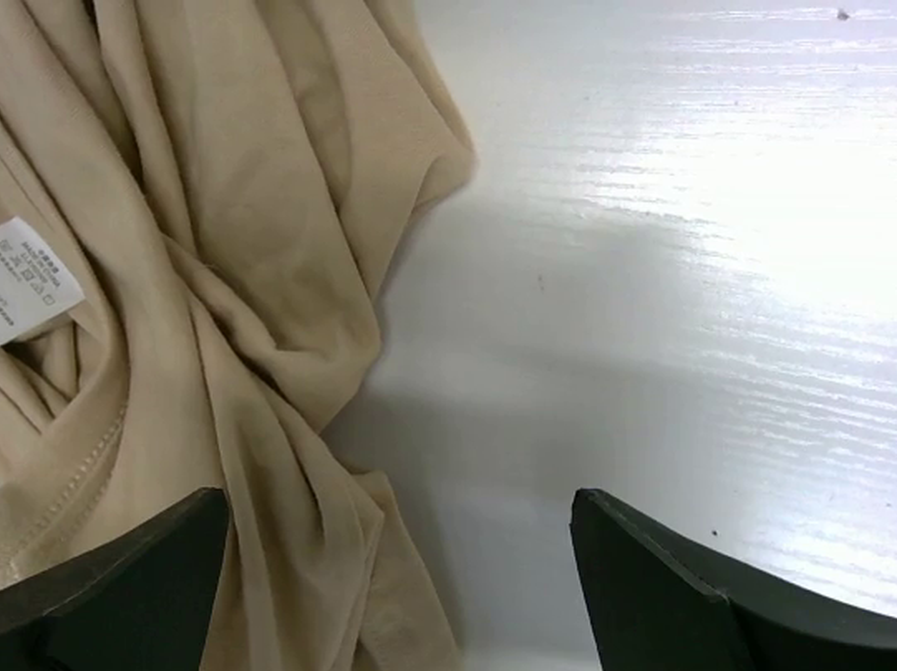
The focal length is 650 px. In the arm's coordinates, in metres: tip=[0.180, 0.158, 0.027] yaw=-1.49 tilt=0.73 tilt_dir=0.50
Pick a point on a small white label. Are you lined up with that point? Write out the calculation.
Small white label: pixel (2, 280)
Spot straight below the gripper: (451, 450)
Offset right in the image ~ -0.136 m
Offset up in the image ~ 0.049 m
Image right, in the arm's axes = (cos(yaw), sin(yaw)) = (cos(-1.49), sin(-1.49)) = (0.081, -0.997)
Image up, in the arm's axes = (-sin(yaw), cos(yaw)) = (0.997, 0.081)
Move = offset right * image right + offset up * image up = -0.136 * (0.081, -0.997) + 0.049 * (0.997, 0.081) = (0.038, 0.140) m
Goal = tip + move = (0.180, 0.158) + (0.038, 0.140) = (0.218, 0.298) m
Length of the move = sqrt(0.038**2 + 0.140**2) = 0.145 m
Lined up (within 0.02 m)? 0.145 >= 0.02, so no
